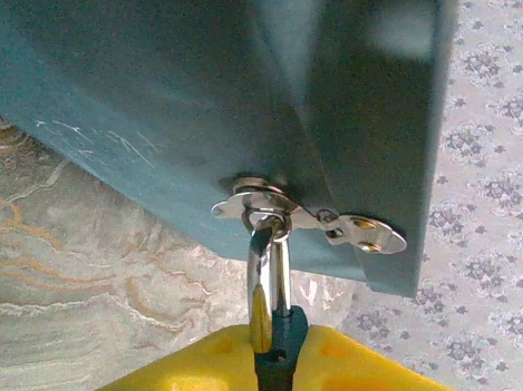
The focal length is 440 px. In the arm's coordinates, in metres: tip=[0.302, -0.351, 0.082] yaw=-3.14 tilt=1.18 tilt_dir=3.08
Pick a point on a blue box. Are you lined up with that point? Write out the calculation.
Blue box: pixel (186, 67)
Where the gripper would land if lowered vertically: (49, 277)
Offset right in the image ~ -0.008 m (measured parallel to the ground, though from here the point appears right of the landing spot)
Offset up in the image ~ 0.061 m
Image right, in the arm's axes = (cos(yaw), sin(yaw)) = (cos(-3.14), sin(-3.14)) = (-1.000, -0.002)
Image up, in the arm's axes = (-sin(yaw), cos(yaw)) = (0.002, -1.000)
Move = offset right * image right + offset up * image up = -0.008 * (-1.000, -0.002) + 0.061 * (0.002, -1.000) = (0.008, -0.061) m
New position = tip + move = (0.302, -0.351) + (0.008, -0.061) = (0.310, -0.412) m
Distance to move = sqrt(0.008**2 + (-0.061)**2) = 0.062 m
Lined up (within 0.02 m)? 0.062 >= 0.02, so no
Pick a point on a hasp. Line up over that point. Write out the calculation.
Hasp: pixel (308, 221)
Where the gripper would land if lowered vertically: (49, 277)
Offset right in the image ~ 0.020 m
Offset up in the image ~ 0.022 m
Image right, in the arm's axes = (cos(yaw), sin(yaw)) = (cos(-3.14), sin(-3.14)) = (-1.000, -0.002)
Image up, in the arm's axes = (-sin(yaw), cos(yaw)) = (0.002, -1.000)
Move = offset right * image right + offset up * image up = 0.020 * (-1.000, -0.002) + 0.022 * (0.002, -1.000) = (-0.020, -0.022) m
New position = tip + move = (0.302, -0.351) + (-0.020, -0.022) = (0.282, -0.373) m
Distance to move = sqrt((-0.020)**2 + (-0.022)**2) = 0.030 m
Lined up to begin with (within 0.02 m)? 0.030 >= 0.02, so no
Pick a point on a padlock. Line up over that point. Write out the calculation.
Padlock: pixel (283, 290)
Where the gripper would land if lowered vertically: (49, 277)
Offset right in the image ~ 0.001 m
Offset up in the image ~ 0.018 m (measured parallel to the ground, though from here the point appears below the landing spot)
Image right, in the arm's axes = (cos(yaw), sin(yaw)) = (cos(-3.14), sin(-3.14)) = (-1.000, -0.002)
Image up, in the arm's axes = (-sin(yaw), cos(yaw)) = (0.002, -1.000)
Move = offset right * image right + offset up * image up = 0.001 * (-1.000, -0.002) + 0.018 * (0.002, -1.000) = (-0.001, -0.018) m
New position = tip + move = (0.302, -0.351) + (-0.001, -0.018) = (0.301, -0.369) m
Distance to move = sqrt((-0.001)**2 + (-0.018)**2) = 0.018 m
Lined up to begin with (within 0.02 m)? 0.018 < 0.02, so yes
